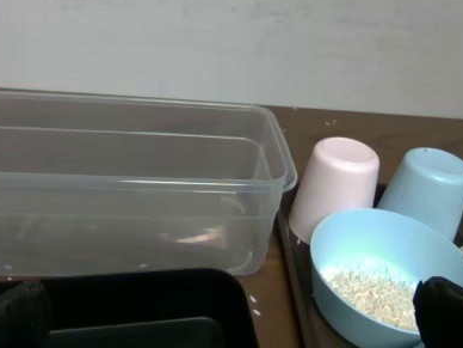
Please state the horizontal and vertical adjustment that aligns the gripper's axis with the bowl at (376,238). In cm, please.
right by 12.0 and down by 12.9
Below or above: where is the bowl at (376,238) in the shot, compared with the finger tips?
above
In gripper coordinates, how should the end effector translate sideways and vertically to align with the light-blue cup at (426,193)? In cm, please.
right by 16.0 and down by 9.2
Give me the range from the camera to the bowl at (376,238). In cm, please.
32.6
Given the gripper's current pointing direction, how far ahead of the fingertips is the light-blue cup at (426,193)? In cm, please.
20.7
